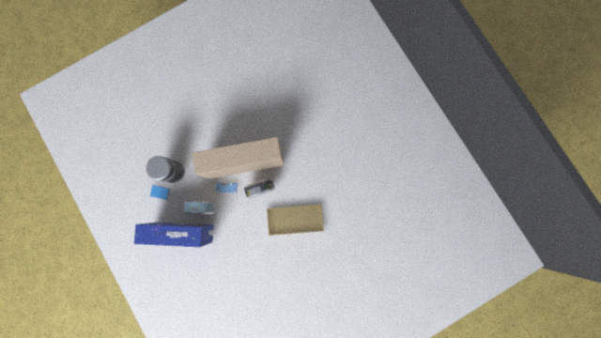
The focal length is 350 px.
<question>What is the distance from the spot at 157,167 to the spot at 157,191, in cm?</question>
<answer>13.7 centimetres</answer>
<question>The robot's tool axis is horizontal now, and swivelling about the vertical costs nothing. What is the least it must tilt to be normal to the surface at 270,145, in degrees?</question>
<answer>90 deg</answer>
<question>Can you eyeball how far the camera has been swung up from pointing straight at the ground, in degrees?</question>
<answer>6 deg</answer>
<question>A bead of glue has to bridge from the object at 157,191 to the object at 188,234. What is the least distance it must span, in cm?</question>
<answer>6.6 centimetres</answer>
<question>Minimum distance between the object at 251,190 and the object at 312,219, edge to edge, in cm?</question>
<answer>4.1 centimetres</answer>
